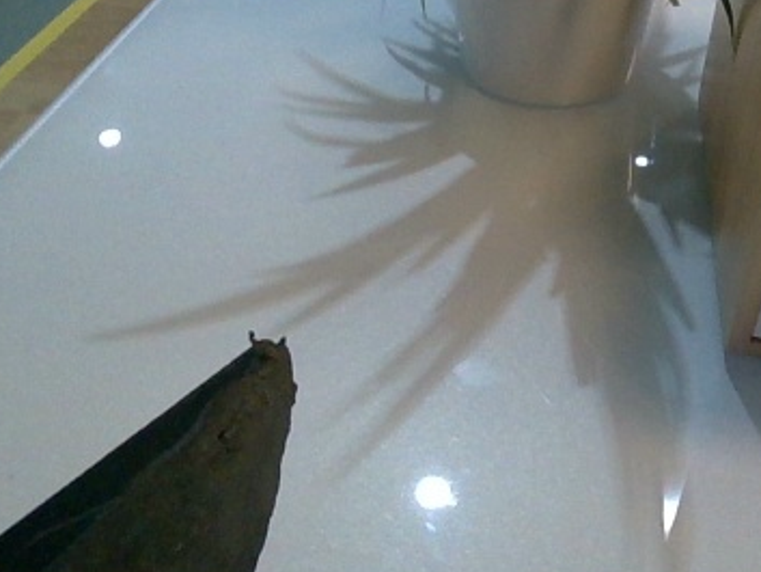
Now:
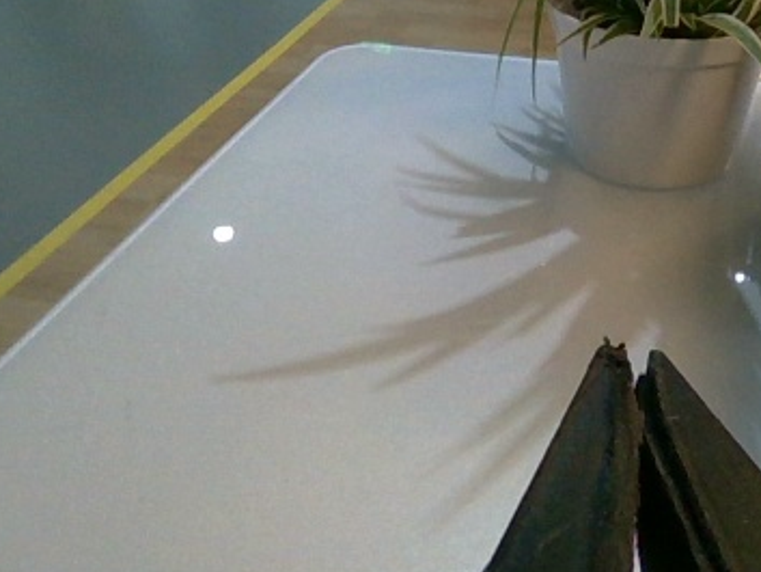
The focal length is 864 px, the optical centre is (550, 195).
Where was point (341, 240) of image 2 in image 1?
[222, 174]
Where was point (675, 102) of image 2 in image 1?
[572, 18]
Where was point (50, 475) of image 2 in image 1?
out of view
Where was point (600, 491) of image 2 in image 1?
on the gripper
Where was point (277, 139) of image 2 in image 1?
[146, 60]
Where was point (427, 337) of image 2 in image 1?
[319, 278]
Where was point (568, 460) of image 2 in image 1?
on the gripper
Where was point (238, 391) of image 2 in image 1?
[116, 348]
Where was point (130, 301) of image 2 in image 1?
out of view
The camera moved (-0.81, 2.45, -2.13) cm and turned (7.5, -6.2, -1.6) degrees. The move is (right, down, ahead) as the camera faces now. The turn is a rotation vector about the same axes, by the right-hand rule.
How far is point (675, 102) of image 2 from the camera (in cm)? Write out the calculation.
Match in image 1: (572, 18)
Lens distortion: small
With the camera's turn undone = (572, 18) rotated by (-7.5, 6.2, 1.6) degrees = (668, 134)
Parallax in y = 134 - 102 = 32 px
Pixels from centre = 134 - 195 = -61 px
Depth = (focal length * move down - pixels from centre * move ahead) / parallax = (864 * 2.45 - (-61) * (-2.13)) / 32 = (2116.8 - 129.93) / 32 = 1986.87 / 32 = 62.1 cm
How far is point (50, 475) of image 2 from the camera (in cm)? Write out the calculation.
Match in image 1: out of view, so can't triangulate
Depth ~ 42.9 cm
